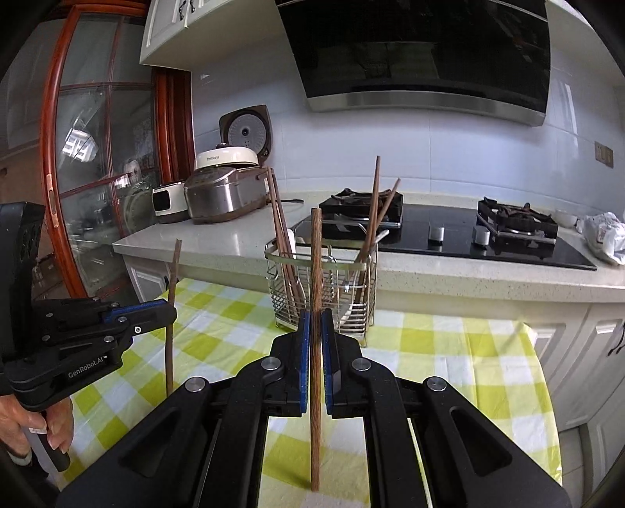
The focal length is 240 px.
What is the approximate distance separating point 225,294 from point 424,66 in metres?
0.876

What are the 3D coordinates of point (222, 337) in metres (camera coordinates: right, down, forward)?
(-0.161, 0.139, 0.389)

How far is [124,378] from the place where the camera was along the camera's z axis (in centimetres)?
27.4

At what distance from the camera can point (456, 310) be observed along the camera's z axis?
1.212 ft

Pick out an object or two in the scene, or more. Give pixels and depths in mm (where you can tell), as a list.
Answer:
- red-framed glass cabinet (97, 156)
- gas hob (449, 234): 482 mm

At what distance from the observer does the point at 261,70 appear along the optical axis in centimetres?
82.9

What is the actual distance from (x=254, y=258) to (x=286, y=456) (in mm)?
353

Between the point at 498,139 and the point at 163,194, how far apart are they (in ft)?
4.422

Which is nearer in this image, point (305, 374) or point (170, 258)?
point (305, 374)

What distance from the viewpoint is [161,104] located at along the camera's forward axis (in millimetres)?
914

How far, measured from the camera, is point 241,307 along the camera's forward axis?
0.471 m

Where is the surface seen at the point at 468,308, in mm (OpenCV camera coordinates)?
(275, 90, 358)

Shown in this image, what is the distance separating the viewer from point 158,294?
744 millimetres

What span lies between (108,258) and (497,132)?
71.03 inches

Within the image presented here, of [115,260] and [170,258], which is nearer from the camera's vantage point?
[170,258]

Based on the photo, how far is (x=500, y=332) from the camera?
12.34 inches

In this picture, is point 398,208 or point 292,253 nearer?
point 292,253

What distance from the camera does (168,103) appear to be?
95.7 cm
